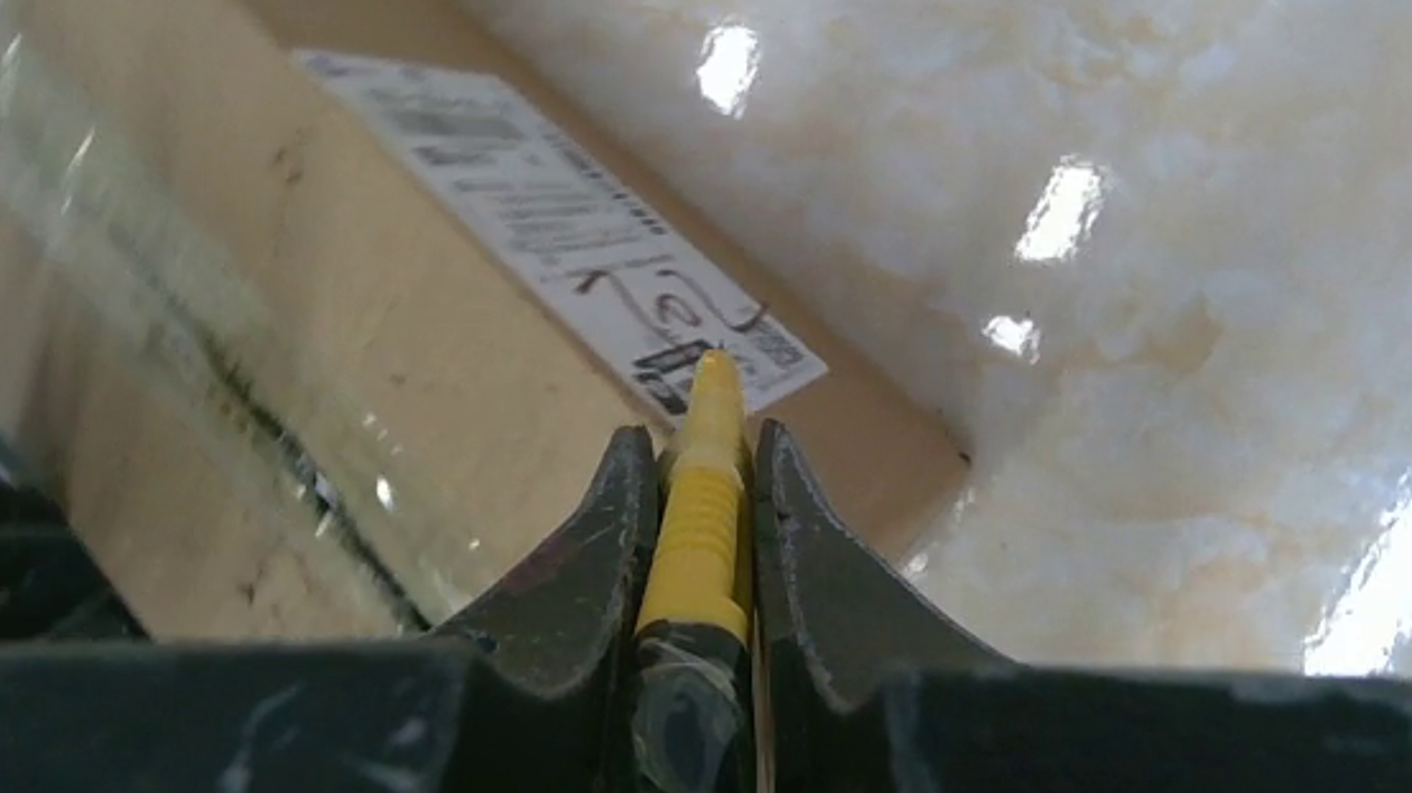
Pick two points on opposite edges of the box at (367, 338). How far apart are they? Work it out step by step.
True size ≈ 18.8 cm
Opposite edges: (134, 607), (569, 107)
Size in pixels = sqrt((569 - 134)^2 + (607 - 107)^2) = 663 px
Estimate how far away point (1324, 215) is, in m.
0.23
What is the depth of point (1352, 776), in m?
0.03
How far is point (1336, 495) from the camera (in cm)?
23.2
